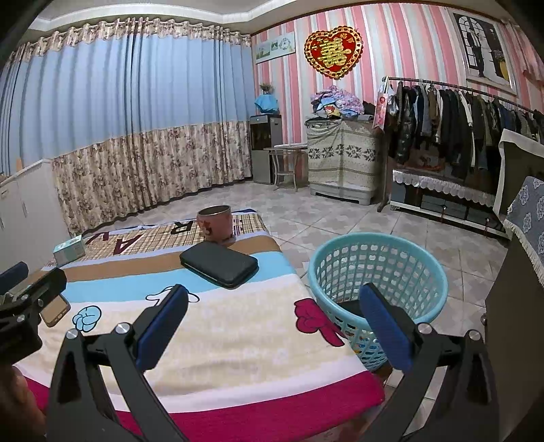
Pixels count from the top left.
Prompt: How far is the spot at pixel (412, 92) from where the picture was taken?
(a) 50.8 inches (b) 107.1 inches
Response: a

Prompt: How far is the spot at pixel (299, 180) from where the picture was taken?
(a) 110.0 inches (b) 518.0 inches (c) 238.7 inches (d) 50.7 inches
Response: a

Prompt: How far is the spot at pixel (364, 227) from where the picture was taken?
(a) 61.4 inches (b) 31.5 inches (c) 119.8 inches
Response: a

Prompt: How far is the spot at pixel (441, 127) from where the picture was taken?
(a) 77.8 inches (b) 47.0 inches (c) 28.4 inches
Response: b

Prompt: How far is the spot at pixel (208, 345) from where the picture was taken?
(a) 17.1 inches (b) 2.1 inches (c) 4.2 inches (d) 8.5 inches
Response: d

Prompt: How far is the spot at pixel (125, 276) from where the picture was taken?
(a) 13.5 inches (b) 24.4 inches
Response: a

